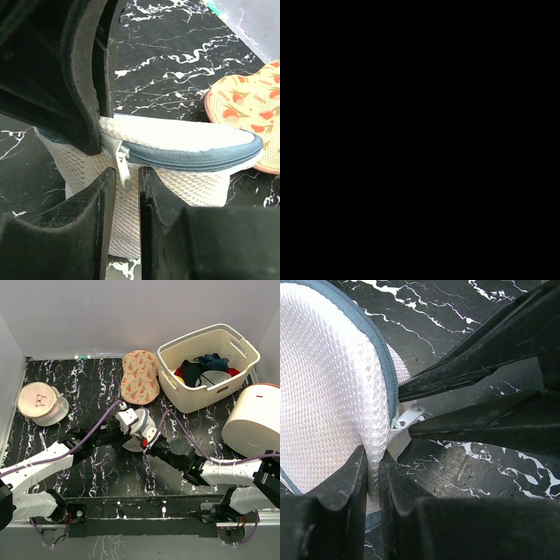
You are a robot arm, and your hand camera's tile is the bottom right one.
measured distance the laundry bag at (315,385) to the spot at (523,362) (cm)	24.4
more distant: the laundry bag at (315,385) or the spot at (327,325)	laundry bag at (315,385)
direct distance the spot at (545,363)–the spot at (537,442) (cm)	5.5
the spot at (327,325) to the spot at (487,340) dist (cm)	7.3
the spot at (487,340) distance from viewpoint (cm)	10.0
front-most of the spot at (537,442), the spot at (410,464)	spot at (537,442)
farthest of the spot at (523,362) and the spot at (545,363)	spot at (523,362)
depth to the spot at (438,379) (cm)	11.5
